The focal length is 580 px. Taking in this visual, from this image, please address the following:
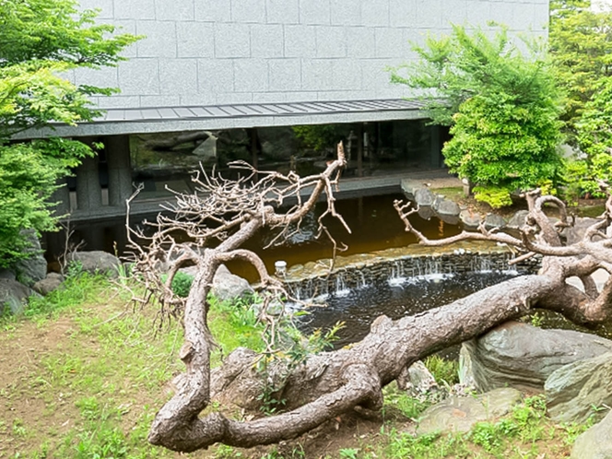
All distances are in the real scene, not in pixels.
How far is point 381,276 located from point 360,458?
20.7 feet

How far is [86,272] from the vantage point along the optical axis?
8827 millimetres

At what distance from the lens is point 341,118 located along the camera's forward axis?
569 inches

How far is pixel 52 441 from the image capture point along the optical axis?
441cm

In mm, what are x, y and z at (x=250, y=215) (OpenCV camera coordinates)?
(-501, -130, 5291)

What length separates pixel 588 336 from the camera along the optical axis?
5755 mm

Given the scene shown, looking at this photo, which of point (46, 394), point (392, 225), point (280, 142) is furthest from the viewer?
point (280, 142)

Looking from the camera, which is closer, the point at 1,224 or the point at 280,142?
the point at 1,224

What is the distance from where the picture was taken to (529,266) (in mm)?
10353

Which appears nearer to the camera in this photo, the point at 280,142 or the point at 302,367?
the point at 302,367

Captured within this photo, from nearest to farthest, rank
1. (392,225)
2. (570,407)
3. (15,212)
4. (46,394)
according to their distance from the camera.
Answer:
(570,407) < (46,394) < (15,212) < (392,225)

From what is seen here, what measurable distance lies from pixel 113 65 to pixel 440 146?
439 inches

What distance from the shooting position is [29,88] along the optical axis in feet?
22.8

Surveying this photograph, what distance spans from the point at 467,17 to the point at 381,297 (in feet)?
41.1

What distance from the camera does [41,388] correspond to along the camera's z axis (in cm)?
519

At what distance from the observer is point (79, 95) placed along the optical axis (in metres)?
9.03

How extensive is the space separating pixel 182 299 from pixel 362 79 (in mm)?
14005

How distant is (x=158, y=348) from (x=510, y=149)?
31.1ft

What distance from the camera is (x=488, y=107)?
12.8m

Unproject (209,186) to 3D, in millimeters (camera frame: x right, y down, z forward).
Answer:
(-909, -407, 5563)

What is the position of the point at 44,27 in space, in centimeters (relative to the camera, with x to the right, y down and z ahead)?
(-370, -287, 847)

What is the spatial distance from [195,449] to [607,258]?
4728 millimetres

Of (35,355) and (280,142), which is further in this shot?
(280,142)
